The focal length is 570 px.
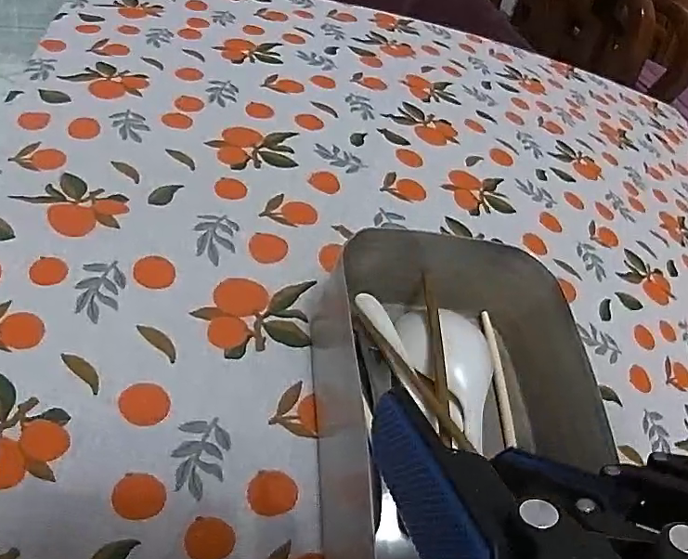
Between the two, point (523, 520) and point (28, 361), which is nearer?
point (523, 520)

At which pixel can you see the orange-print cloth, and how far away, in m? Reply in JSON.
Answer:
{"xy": [280, 137], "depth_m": 0.380}

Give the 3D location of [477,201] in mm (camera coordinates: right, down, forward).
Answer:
(98, -53, 401)

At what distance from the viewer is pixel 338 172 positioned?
37.3cm

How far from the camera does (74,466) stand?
0.200m

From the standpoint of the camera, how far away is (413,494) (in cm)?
10.9

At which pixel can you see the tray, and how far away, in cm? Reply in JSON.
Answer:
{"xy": [573, 360], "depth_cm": 26.1}

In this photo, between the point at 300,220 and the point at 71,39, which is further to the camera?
the point at 71,39

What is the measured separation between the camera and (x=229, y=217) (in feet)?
1.033

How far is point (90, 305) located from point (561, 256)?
1.023 ft

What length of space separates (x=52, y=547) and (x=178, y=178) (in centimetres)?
22.0

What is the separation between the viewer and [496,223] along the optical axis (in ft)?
1.282

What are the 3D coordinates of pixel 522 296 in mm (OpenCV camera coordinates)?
(97, 10, 298)

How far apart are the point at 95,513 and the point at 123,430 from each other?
0.038m

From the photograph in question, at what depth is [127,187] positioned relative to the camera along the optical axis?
0.307m

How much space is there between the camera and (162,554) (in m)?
0.190

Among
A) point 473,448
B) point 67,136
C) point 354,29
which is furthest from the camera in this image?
point 354,29

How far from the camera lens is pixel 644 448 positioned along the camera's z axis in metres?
0.303

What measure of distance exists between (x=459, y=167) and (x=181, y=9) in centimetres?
29.4
